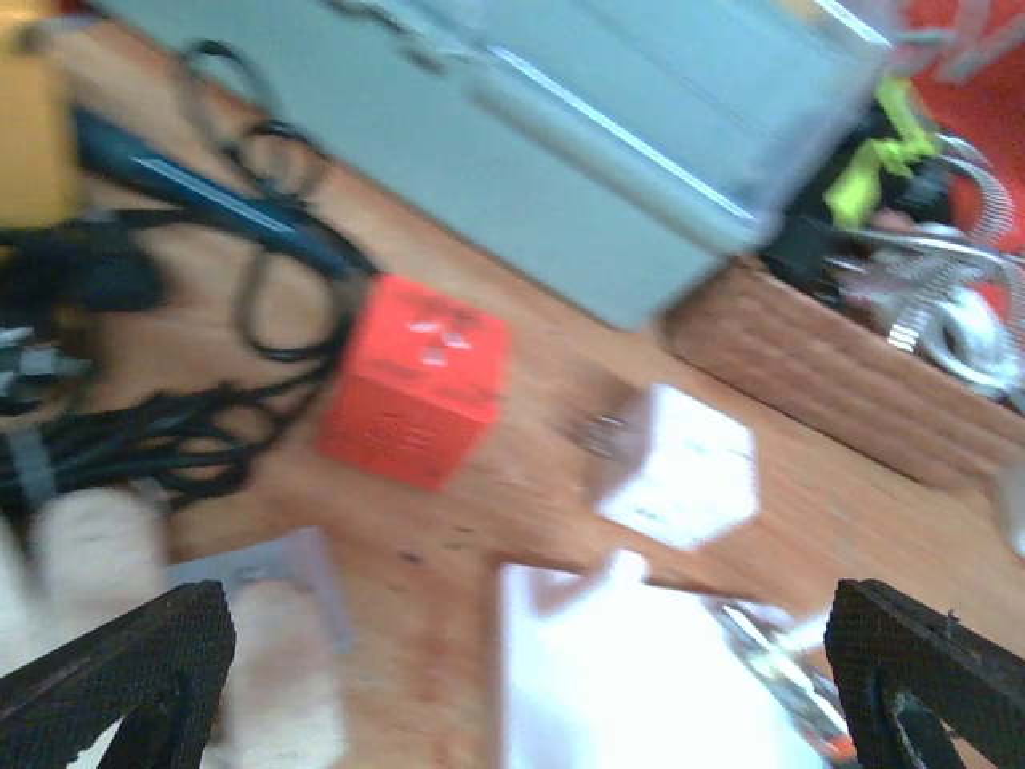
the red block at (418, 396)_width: 61mm
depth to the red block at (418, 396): 230mm
